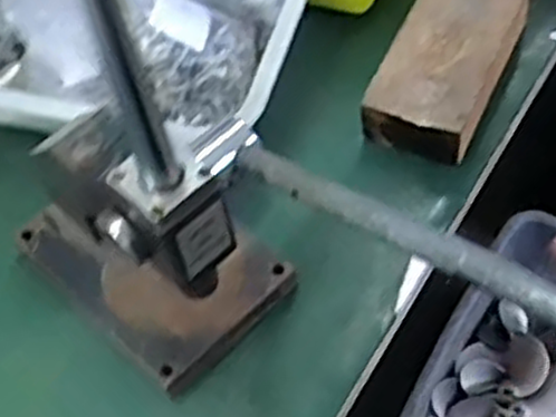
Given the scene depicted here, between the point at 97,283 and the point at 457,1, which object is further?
the point at 457,1

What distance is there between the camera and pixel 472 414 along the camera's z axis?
3.686 feet

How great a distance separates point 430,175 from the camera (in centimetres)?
70.6

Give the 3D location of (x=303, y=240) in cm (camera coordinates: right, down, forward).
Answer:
(1.9, 2.4, 65.0)

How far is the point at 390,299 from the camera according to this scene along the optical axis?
640 millimetres

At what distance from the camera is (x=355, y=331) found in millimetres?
639

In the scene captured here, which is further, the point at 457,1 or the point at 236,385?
the point at 457,1

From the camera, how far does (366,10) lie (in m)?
0.765

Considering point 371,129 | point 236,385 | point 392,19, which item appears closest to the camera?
point 236,385

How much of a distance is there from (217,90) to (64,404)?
0.263 meters

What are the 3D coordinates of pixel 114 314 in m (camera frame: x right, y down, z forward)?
(-0.117, 0.077, 0.631)

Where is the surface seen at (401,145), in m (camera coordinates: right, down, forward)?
(0.103, -0.052, 0.716)

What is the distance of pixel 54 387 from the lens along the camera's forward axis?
0.619 metres

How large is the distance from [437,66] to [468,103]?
0.054 metres

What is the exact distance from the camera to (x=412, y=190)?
701 mm

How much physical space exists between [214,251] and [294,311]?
0.429 ft

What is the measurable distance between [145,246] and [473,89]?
0.297 m

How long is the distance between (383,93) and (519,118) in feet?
0.415

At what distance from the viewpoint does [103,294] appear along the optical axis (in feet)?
2.090

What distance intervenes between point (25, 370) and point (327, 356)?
217 mm

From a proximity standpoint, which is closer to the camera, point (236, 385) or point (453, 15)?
point (236, 385)

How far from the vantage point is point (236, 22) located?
727 mm

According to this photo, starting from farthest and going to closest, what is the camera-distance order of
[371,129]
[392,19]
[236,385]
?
[392,19] → [371,129] → [236,385]
